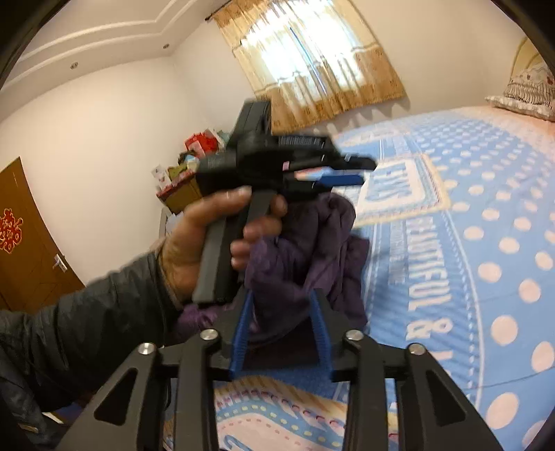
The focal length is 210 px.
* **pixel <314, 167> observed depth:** 0.5 ft.
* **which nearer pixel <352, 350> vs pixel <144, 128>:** Pixel <352, 350>.
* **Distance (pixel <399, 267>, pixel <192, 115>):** 9.2 ft.
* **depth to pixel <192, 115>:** 7.2 ft.
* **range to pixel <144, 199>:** 5.6 ft.
